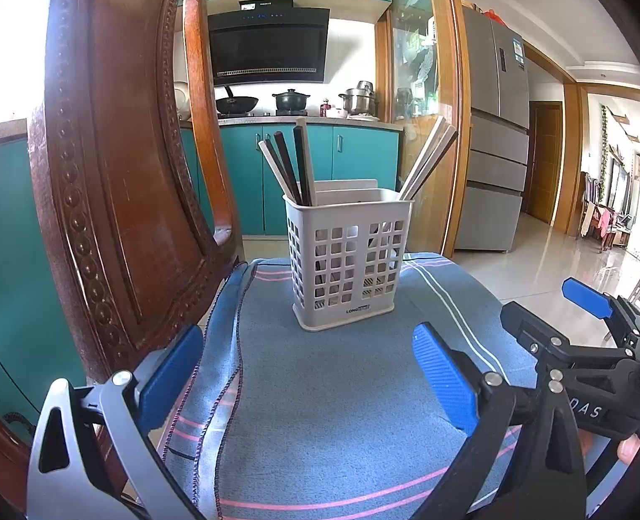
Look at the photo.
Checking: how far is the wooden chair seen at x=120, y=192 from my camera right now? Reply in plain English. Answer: The wooden chair seen at x=120, y=192 is at a depth of 12.5 cm.
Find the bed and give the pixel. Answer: I don't see a bed.
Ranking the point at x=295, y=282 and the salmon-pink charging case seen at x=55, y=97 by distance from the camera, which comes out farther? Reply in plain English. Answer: I can't see the salmon-pink charging case here.
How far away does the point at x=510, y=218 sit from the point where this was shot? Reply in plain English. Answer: The scene depth at the point at x=510, y=218 is 146.4 cm.
